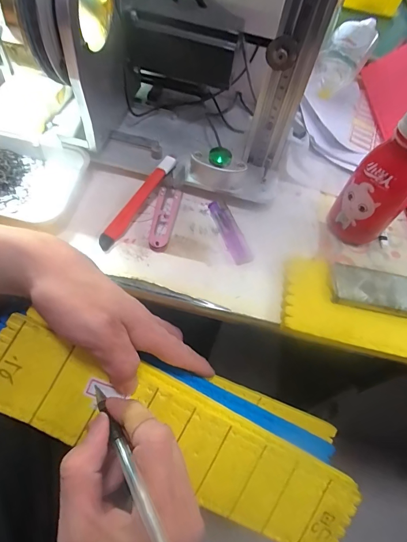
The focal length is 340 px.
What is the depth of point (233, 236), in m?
0.34
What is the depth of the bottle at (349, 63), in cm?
49.0
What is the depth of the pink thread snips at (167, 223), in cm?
33.6
